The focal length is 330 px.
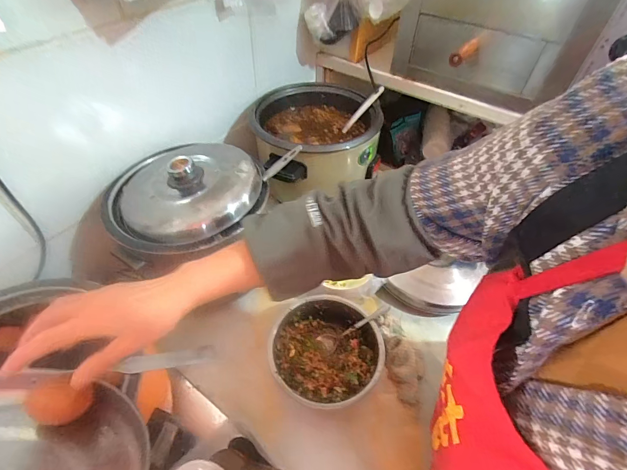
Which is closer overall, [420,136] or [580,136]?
[580,136]

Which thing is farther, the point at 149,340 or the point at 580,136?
the point at 149,340

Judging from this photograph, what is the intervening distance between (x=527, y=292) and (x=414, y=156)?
1200mm

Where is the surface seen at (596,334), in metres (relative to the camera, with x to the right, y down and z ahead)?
(0.163, 0.057, 0.194)

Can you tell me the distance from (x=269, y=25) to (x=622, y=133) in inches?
33.90

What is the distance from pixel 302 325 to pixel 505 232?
484 mm

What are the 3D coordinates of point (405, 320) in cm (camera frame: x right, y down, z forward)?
(20.6, 19.1, 74.9)

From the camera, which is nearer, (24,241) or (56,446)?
(56,446)

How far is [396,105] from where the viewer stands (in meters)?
1.230

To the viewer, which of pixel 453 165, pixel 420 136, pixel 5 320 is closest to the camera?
pixel 453 165

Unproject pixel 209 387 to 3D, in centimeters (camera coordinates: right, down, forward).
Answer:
(-20.0, 29.1, 63.3)

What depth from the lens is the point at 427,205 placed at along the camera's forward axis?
0.314 m

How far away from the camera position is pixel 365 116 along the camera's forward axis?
88.8 cm

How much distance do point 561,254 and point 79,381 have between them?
16.32 inches

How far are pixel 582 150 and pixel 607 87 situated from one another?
4.5cm

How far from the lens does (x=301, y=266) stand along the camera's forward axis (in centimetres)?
36.7

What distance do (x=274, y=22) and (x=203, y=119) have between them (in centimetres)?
32.5

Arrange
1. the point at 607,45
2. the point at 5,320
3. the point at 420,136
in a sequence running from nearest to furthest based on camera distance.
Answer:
the point at 5,320 < the point at 607,45 < the point at 420,136

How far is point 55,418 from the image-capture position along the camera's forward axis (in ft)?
1.032

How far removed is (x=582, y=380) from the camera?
0.651ft

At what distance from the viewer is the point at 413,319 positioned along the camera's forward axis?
74.9 centimetres

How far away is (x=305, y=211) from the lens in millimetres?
367

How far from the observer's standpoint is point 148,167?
679 millimetres
